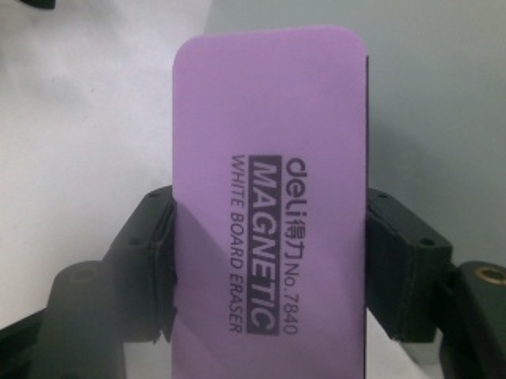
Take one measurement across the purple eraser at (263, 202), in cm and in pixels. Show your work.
Real size ≈ 4.3 cm
Opposite edges: (178, 202), (365, 203)
Size in the image = √((365 − 178)² + (203 − 202)²) = 187 px
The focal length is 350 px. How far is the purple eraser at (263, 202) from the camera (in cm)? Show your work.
Distance = focal length × real size / size in the image = 350 × 4.3 / 187 = 8.0 cm
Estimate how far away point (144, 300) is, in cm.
6.9
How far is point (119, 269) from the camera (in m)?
0.068
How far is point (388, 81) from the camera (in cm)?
12.4
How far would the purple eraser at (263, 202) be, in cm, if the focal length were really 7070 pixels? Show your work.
Distance = focal length × real size / size in the image = 7070 × 4.3 / 187 = 162.6 cm
